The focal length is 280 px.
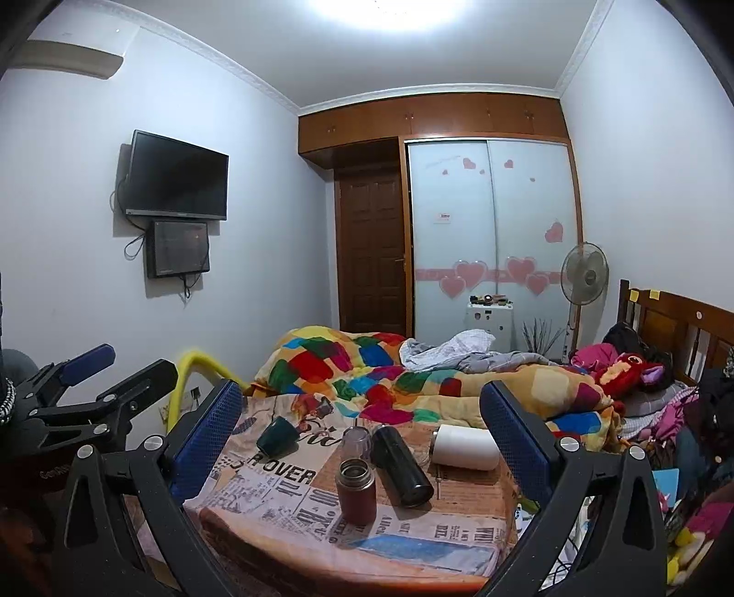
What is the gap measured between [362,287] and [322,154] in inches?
59.49

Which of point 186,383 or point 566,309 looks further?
point 566,309

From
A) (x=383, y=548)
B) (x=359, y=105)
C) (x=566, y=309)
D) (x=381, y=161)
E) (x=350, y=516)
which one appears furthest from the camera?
(x=381, y=161)

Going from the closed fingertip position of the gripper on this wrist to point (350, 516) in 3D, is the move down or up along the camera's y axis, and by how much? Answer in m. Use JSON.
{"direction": "down", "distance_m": 0.309}

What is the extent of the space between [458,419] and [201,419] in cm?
85.6

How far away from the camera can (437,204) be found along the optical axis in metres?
2.208

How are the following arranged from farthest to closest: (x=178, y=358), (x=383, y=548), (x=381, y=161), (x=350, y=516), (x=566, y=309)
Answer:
(x=381, y=161)
(x=566, y=309)
(x=178, y=358)
(x=350, y=516)
(x=383, y=548)

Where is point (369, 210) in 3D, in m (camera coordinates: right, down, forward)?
(0.124, -1.026, 3.014)

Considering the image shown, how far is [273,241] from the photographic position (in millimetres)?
2216

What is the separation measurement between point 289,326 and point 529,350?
2.111 meters

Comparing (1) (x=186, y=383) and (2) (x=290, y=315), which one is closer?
(1) (x=186, y=383)

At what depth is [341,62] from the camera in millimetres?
1596

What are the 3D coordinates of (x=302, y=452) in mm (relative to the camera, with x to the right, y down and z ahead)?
(-127, 338, 577)

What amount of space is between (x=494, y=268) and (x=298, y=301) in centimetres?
176.9

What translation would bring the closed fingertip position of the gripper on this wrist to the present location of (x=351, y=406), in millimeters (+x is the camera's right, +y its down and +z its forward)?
(-24, 322, 821)

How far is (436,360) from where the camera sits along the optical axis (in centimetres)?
118.0

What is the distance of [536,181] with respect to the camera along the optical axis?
185.8cm

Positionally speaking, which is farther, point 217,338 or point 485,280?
point 485,280

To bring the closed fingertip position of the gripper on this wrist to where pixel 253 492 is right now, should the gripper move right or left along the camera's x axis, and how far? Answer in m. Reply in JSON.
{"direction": "left", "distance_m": 0.206}

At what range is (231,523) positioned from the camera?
354mm

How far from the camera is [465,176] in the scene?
2079 mm

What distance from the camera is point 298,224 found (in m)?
2.600

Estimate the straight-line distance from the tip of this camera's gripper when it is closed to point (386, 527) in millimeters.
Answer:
406

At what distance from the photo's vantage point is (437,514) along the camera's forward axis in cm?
37.2

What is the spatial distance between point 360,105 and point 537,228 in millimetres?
1919

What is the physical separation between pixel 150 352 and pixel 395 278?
7.998 feet

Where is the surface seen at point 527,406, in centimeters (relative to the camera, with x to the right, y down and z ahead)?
(51.0, 30.9, 70.4)
